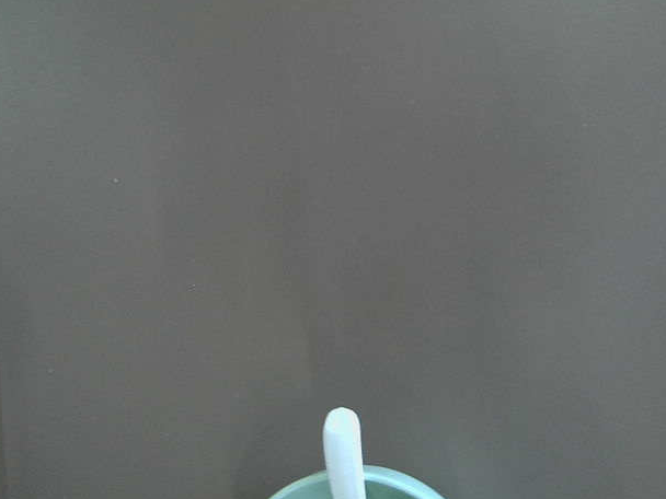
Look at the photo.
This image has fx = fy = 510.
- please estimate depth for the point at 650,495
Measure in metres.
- 0.25 metres
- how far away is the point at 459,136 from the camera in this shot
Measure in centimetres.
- 29 centimetres
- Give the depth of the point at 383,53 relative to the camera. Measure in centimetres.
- 30 centimetres
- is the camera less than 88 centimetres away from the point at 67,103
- yep
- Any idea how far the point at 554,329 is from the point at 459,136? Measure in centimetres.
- 12 centimetres
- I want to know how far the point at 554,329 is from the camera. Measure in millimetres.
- 268 millimetres
